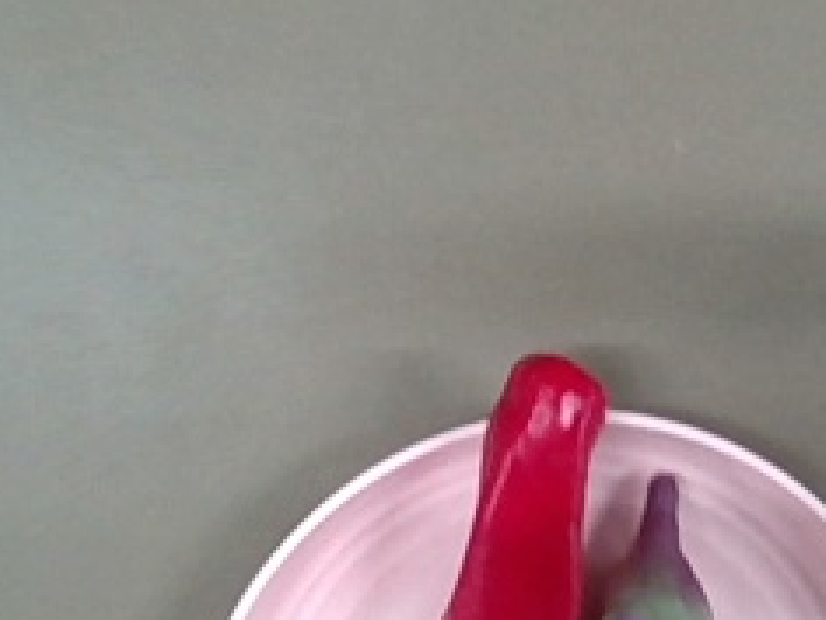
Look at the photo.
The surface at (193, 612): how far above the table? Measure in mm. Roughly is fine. Its height is 0 mm.
